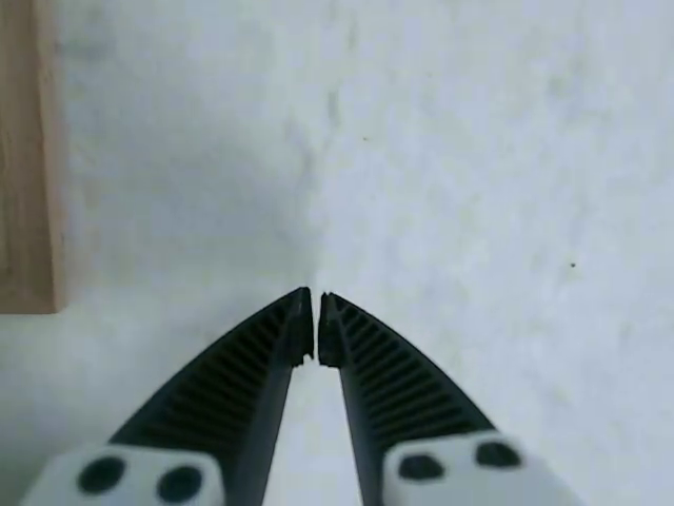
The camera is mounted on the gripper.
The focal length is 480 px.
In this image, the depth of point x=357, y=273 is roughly 14 cm.
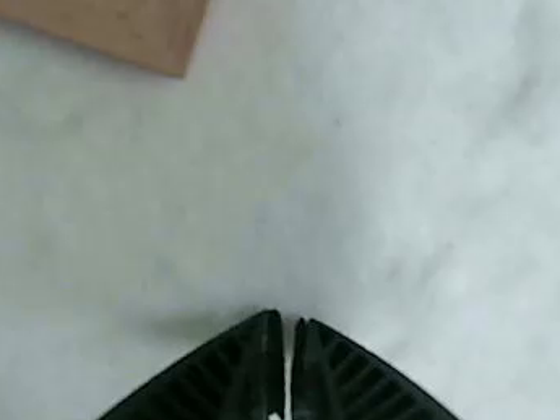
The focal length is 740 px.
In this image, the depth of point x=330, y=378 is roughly 10 cm.
